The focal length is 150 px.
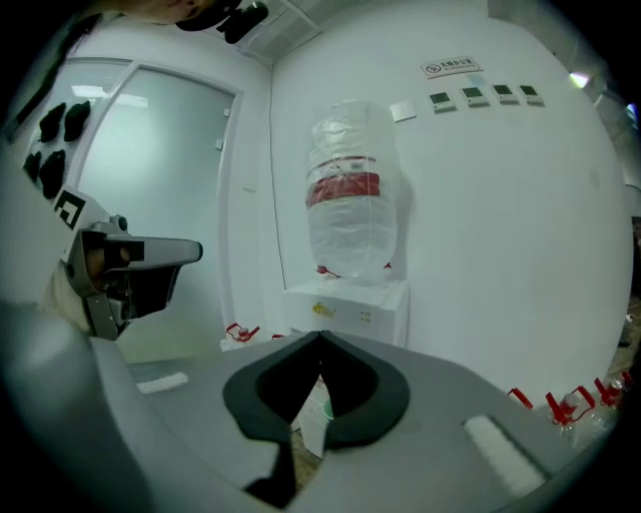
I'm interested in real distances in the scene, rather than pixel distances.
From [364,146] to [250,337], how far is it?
0.993 m

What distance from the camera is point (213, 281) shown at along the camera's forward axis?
0.850 m

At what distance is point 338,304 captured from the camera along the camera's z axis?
12.28 inches

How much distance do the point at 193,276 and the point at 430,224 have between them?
1.205m

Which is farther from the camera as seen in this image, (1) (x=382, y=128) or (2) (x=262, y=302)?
(2) (x=262, y=302)

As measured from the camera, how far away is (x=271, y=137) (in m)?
0.950

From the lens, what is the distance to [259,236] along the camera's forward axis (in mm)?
1038

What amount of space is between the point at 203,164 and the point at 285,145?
0.582 metres

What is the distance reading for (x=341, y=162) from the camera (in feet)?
1.082

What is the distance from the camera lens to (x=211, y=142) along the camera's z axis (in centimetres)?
80.5

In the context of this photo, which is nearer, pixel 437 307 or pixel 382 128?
pixel 382 128

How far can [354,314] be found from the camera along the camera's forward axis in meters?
0.290

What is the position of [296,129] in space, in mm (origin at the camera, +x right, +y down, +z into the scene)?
(-150, -794, 788)

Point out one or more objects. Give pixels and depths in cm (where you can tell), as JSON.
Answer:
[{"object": "dispenser", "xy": [345, 307], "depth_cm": 30.1}, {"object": "green cup", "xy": [326, 411]}]

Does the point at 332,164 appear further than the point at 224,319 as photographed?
No

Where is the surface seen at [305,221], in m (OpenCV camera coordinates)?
(-0.076, -0.172, 0.762)

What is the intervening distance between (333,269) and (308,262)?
1.211ft

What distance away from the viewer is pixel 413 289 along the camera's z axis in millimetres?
464
